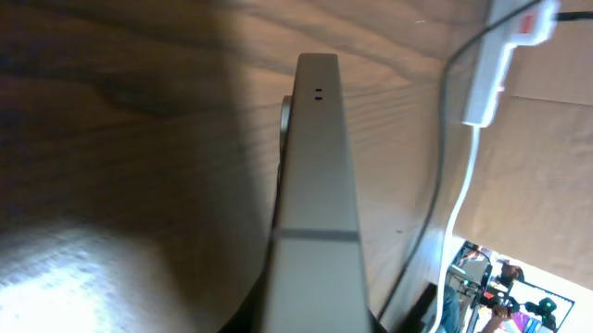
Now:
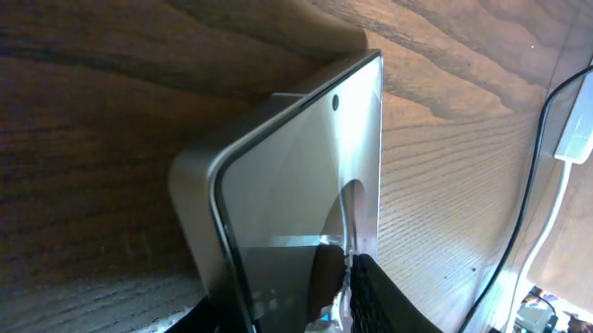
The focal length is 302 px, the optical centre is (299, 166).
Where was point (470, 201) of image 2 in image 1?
[382, 169]
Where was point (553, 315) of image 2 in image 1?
[489, 265]
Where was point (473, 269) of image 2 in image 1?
[399, 232]
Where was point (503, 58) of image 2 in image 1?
[391, 33]
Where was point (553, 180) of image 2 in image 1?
[466, 145]
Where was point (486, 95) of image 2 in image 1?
[380, 69]
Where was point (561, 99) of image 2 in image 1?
[460, 71]
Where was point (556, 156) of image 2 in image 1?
[464, 123]
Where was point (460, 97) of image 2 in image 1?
[350, 71]
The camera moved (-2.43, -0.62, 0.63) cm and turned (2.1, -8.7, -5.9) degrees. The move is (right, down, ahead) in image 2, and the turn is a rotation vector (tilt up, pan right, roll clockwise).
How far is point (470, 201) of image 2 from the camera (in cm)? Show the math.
In image 1: (382, 169)
Lens distortion: small
Corrected for the turn = (382, 169) rotated by (-2.1, 8.7, 5.9) degrees = (433, 192)
Shift in x = 433 - 470 = -37 px
Pixels from centre = 433 - 299 = 134 px
Depth = (focal length * move right - pixels from centre * move ahead) / shift = (302 * (-2.43) - 134 * 0.63) / (-37) = (-733.86 - 84.42) / (-37) = -818.28 / (-37) = 22.1 cm
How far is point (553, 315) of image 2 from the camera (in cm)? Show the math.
In image 1: (489, 265)
Lens distortion: small
Corrected for the turn = (489, 265) rotated by (-2.1, 8.7, 5.9) degrees = (550, 314)
Shift in x = 550 - 553 = -3 px, too small to triangulate
Depth by eye ≈ 192.8 cm
